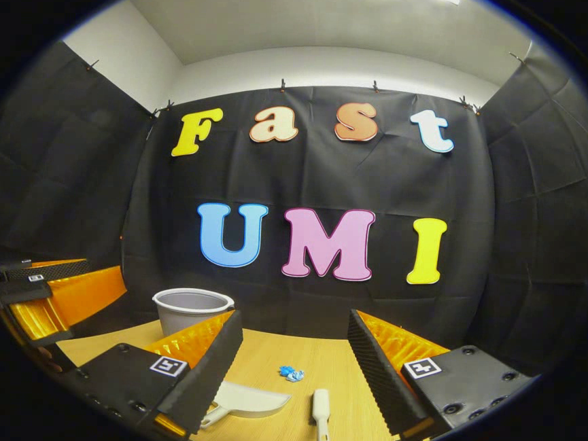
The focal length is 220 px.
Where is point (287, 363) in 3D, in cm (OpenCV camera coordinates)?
(-2.2, 51.9, 54.9)

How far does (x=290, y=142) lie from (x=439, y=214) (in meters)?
0.73

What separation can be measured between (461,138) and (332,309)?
112.4cm

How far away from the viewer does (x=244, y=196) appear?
904 mm

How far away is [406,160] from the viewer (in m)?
0.80

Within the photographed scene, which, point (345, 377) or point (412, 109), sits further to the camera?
point (412, 109)

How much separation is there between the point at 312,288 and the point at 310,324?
0.582 feet

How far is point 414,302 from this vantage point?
0.71 metres

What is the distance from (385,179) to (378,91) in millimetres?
614

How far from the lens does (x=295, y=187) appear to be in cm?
86.5

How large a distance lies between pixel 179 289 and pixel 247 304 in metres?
0.34

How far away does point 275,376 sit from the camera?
0.47 meters

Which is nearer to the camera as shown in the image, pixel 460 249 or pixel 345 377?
pixel 345 377

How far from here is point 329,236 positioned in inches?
31.80

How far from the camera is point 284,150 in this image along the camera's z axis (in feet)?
2.98

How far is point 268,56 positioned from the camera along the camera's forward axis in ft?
3.67

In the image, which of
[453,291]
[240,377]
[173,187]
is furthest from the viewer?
[173,187]

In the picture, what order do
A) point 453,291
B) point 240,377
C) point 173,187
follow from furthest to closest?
point 173,187
point 453,291
point 240,377

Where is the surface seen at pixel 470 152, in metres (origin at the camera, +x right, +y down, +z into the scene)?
(0.884, -0.384, 0.759)

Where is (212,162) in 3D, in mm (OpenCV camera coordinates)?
(-392, -318, 957)

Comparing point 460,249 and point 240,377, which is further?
point 460,249

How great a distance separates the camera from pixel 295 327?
2.582ft

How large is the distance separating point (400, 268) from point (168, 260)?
1.04 m
